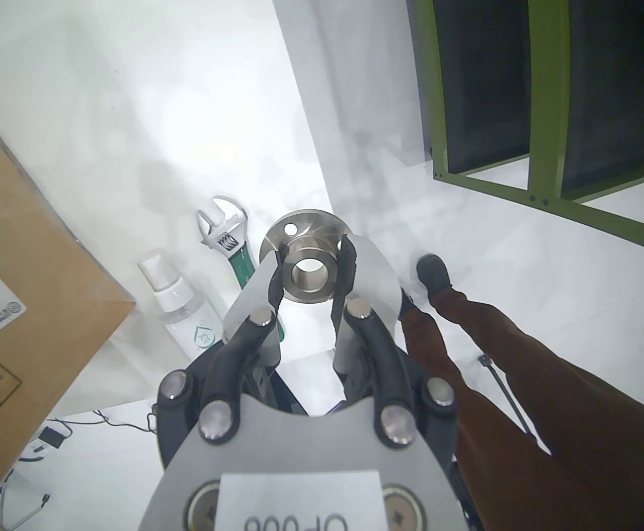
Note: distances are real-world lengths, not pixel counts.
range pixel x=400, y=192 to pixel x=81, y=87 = 81.3cm
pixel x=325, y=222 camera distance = 12.5cm
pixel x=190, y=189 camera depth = 18.9cm
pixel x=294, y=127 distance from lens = 17.3cm
